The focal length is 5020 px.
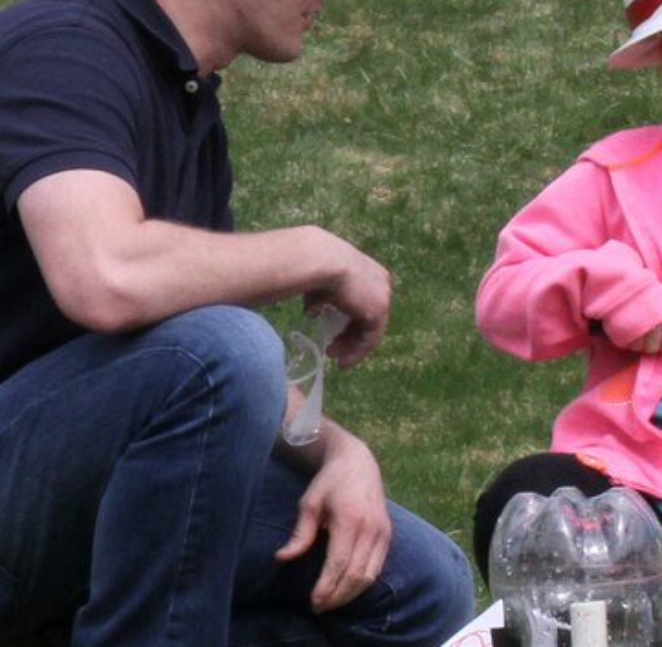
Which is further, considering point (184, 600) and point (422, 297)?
point (422, 297)

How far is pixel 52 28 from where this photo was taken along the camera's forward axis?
287 inches

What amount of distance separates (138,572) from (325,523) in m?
0.80

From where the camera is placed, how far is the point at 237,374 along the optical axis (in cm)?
704

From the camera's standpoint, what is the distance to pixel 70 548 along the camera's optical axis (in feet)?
24.3

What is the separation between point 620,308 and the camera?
27.3ft

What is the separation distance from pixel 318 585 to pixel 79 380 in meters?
0.74

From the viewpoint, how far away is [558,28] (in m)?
22.8

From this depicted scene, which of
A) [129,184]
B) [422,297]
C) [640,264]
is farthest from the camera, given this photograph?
[422,297]

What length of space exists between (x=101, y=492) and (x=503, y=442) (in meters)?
7.92

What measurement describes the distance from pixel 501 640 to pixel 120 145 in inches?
127

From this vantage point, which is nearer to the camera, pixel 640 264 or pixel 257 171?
pixel 640 264

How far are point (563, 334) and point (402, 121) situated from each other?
12.6m

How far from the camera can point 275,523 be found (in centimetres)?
796

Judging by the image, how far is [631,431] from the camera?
8.63m

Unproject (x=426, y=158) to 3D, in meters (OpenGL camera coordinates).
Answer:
(0.39, 0.67, -20.46)

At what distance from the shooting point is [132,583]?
713 cm

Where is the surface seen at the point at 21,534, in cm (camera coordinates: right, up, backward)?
(-45, -31, -736)

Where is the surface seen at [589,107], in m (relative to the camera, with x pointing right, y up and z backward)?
(1.09, 0.91, -21.14)

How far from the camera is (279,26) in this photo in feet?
25.7

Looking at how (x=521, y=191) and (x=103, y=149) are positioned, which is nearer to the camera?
(x=103, y=149)

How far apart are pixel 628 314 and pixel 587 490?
0.33 m

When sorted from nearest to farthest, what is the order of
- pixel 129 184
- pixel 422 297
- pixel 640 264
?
1. pixel 129 184
2. pixel 640 264
3. pixel 422 297
